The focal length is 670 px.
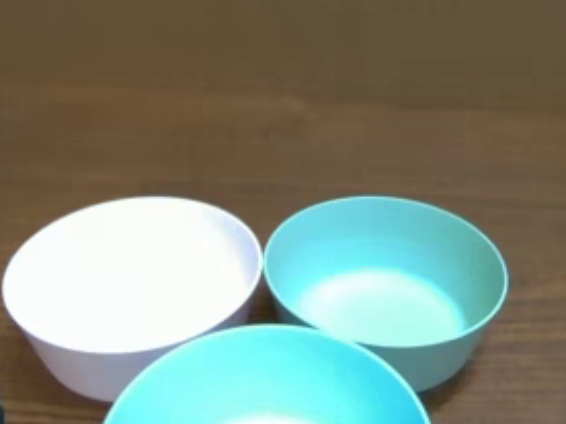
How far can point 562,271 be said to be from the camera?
1.307 ft

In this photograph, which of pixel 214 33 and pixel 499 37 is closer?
pixel 499 37

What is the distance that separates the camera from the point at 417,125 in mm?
571

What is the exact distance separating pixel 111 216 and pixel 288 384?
14.0 centimetres

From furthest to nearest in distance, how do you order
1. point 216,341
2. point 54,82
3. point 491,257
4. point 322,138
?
point 54,82 → point 322,138 → point 491,257 → point 216,341

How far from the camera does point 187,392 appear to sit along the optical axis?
0.916ft

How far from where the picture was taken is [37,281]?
1.081 ft

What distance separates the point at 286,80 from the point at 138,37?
140 mm

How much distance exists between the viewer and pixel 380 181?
1.611ft

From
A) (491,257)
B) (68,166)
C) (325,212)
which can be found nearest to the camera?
(491,257)

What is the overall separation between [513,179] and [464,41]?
147 mm

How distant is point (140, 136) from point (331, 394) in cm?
33.0

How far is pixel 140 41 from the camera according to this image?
2.017 ft

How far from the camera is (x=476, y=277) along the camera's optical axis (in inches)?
13.69

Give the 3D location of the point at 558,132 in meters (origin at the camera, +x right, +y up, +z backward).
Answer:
(0.243, 0.070, -0.565)

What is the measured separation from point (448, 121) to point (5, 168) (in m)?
0.36

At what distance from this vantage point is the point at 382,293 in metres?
0.38

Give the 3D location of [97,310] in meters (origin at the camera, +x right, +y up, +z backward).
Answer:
(-0.096, -0.051, -0.357)

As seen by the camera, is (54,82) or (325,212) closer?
(325,212)

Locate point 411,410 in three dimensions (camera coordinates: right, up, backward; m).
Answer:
(0.049, -0.075, -0.253)

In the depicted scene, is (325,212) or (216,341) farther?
(325,212)

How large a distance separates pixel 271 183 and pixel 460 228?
0.558 feet

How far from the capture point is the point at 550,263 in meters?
0.40
